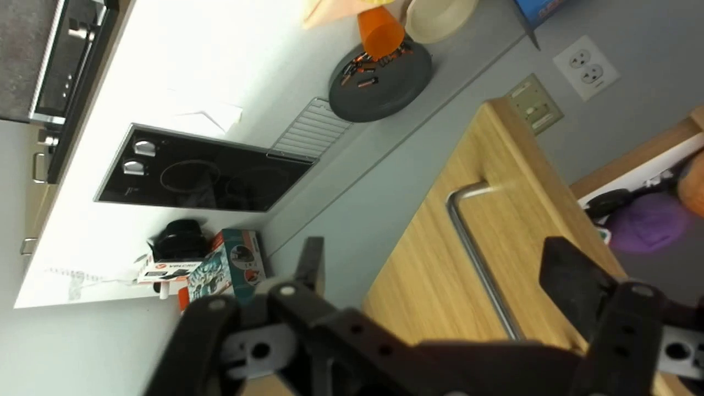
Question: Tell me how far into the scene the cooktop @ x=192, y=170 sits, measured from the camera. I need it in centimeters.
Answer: Roughly 106.9 cm.

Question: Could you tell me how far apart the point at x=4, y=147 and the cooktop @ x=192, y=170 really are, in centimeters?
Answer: Best guess: 135.9 cm.

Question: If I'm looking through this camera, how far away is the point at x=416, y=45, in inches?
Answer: I'd say 35.6 in.

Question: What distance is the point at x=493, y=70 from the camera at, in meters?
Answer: Around 0.884 m.

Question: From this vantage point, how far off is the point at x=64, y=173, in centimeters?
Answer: 93.3 cm from the camera.

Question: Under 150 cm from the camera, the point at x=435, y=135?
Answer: Yep

